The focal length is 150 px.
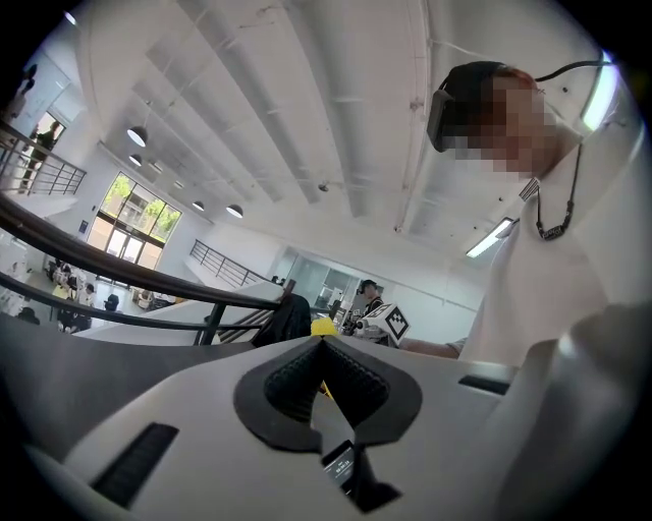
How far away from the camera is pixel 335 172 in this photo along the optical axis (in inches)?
105.22

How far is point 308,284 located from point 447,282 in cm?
376.3

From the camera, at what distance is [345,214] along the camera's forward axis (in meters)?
3.749

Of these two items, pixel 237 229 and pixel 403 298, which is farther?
pixel 237 229

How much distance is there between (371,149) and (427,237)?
6.985 ft

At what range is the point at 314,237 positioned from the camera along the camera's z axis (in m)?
3.838

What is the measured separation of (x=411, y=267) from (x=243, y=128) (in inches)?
173.52

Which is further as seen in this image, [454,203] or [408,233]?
[408,233]

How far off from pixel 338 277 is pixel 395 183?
3.134 m

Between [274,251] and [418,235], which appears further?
[274,251]

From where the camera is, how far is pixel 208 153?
288.3 centimetres

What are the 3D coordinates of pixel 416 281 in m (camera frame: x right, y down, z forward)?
(1.939, 0.460, 2.945)

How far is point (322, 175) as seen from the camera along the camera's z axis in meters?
2.898

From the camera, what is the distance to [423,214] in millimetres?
2435

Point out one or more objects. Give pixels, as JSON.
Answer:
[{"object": "corn cob", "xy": [322, 326]}]

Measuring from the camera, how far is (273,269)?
13.820 ft

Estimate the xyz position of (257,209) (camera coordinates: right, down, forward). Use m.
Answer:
(-2.115, -1.608, 4.551)

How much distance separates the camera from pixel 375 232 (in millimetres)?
3472
